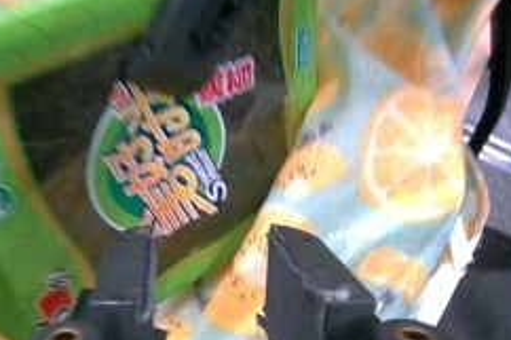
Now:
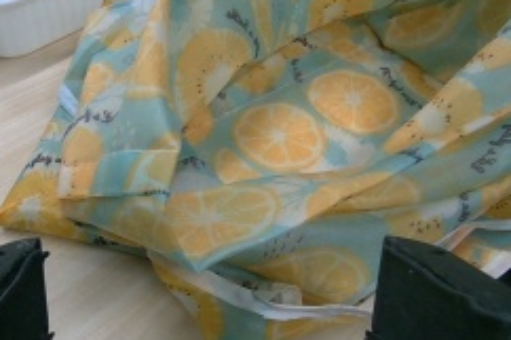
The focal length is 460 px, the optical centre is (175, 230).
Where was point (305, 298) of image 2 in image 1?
out of view
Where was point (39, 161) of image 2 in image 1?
out of view
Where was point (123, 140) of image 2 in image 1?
out of view
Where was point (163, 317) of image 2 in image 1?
out of view
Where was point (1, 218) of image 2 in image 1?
out of view
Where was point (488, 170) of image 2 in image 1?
out of view
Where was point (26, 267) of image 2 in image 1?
on the gripper
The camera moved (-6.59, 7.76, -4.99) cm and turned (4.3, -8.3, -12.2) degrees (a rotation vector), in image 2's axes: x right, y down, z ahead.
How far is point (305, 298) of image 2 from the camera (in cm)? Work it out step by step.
Match in image 1: out of view, so can't triangulate
Depth ≈ 17.9 cm
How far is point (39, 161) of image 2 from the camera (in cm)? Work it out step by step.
Match in image 1: out of view, so can't triangulate
Depth ≈ 20.9 cm
